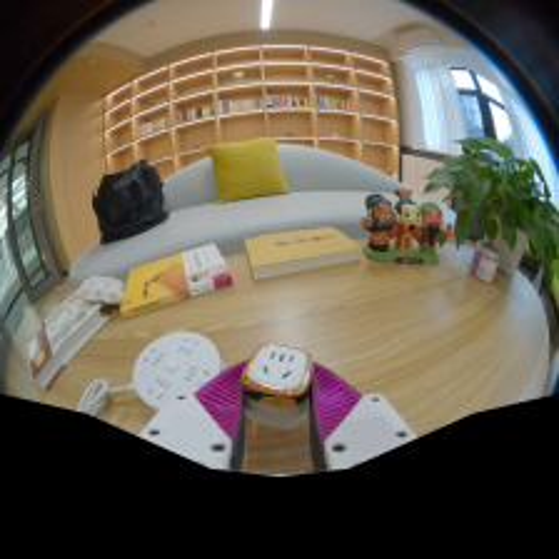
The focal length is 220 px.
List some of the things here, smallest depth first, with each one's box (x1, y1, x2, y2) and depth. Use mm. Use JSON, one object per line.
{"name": "round white power strip", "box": [132, 332, 225, 409], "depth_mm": 185}
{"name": "colorful cartoon figurine", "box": [419, 202, 452, 257], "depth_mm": 338}
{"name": "colorful cartoon figurine", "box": [389, 190, 422, 252], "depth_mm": 347}
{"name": "colorful cartoon figurine", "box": [362, 195, 394, 252], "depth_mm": 350}
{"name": "thick yellow book", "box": [120, 245, 232, 317], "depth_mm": 359}
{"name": "thick yellow book", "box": [245, 227, 362, 280], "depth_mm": 378}
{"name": "black backpack", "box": [92, 160, 170, 245], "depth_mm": 722}
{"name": "yellow pillow", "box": [207, 137, 289, 202], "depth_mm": 1063}
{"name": "light gray sofa", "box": [70, 145, 402, 284], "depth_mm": 1233}

